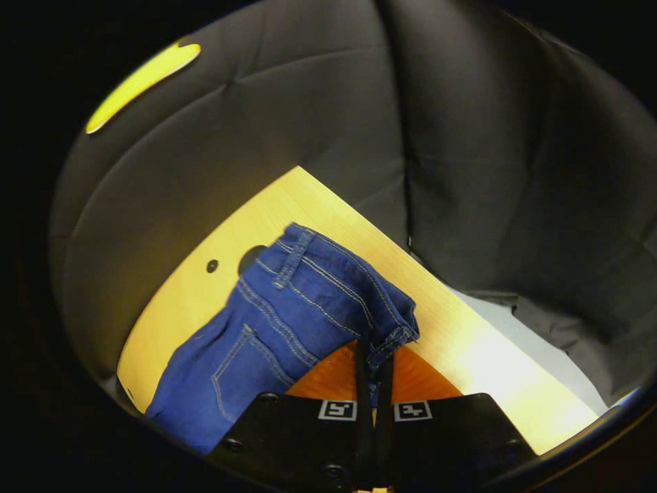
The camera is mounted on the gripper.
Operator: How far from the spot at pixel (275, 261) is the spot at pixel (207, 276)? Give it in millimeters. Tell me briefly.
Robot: From the spot at pixel (207, 276) to the spot at pixel (275, 261) it is 145 millimeters.
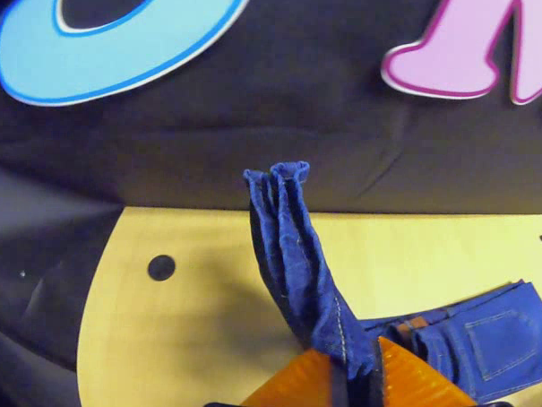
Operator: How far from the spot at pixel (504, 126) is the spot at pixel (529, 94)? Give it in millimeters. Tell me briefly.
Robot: From the spot at pixel (529, 94) to the spot at pixel (504, 126) it is 67 millimeters.
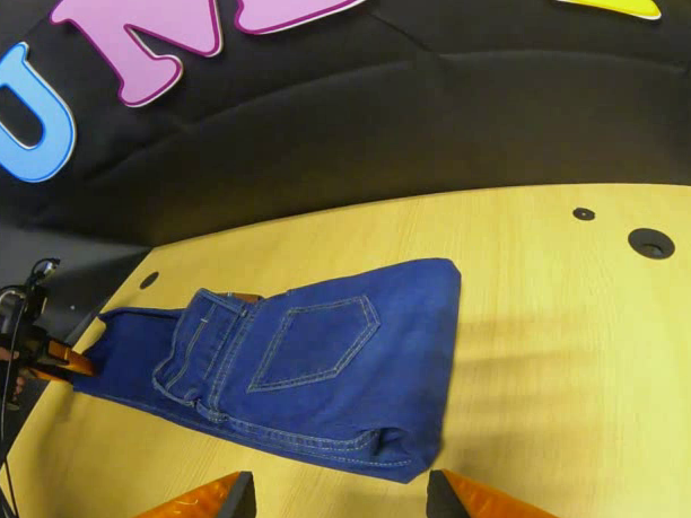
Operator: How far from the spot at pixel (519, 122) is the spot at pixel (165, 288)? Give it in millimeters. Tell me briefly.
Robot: From the spot at pixel (165, 288) to the spot at pixel (519, 122) it is 657 millimeters.
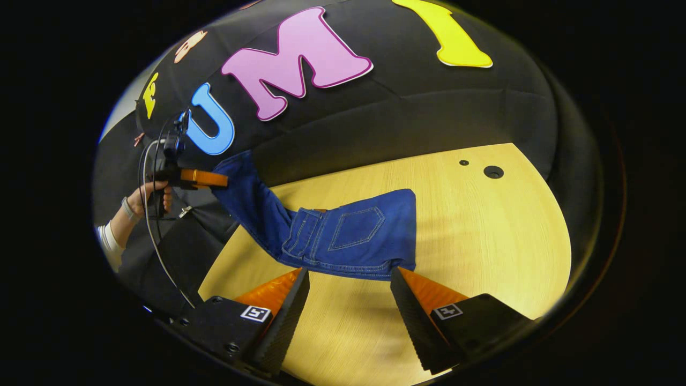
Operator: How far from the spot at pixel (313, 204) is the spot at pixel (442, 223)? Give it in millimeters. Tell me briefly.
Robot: From the spot at pixel (442, 223) to the spot at pixel (313, 204) it is 405 millimeters.
